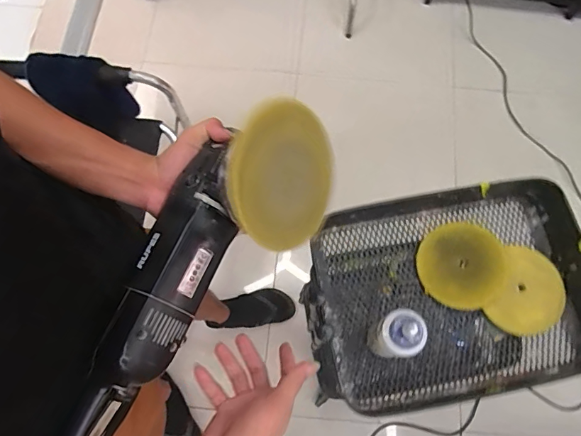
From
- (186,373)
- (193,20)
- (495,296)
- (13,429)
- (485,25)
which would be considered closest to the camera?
(13,429)

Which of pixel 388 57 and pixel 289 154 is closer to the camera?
pixel 289 154

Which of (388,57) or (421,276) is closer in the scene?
(421,276)

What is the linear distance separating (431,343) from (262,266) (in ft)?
2.60

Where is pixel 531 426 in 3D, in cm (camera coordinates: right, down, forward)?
(74.5, 64.3, 130.9)

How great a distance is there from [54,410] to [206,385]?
14.7 cm

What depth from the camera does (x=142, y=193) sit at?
1.600 ft

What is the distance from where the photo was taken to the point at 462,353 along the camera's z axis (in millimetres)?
691

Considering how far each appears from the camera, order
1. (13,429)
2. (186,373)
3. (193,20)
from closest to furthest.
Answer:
1. (13,429)
2. (186,373)
3. (193,20)

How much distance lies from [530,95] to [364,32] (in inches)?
28.17

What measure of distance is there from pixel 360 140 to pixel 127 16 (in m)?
1.21

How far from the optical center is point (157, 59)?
2040mm

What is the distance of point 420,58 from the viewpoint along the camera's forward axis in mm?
1753

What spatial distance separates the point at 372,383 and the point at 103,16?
6.711 feet

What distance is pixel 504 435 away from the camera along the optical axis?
1.30 metres

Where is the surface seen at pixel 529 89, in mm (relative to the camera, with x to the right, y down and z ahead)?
(952, -512, 1688)

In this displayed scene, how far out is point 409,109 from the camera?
175.4 centimetres

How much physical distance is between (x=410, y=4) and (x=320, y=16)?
0.38m

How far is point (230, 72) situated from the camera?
1.97m

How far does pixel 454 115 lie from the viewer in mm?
1710

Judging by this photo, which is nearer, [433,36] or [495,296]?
[495,296]

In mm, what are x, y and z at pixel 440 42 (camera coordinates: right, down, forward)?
(613, -715, 1753)

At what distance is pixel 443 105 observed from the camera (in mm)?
1722
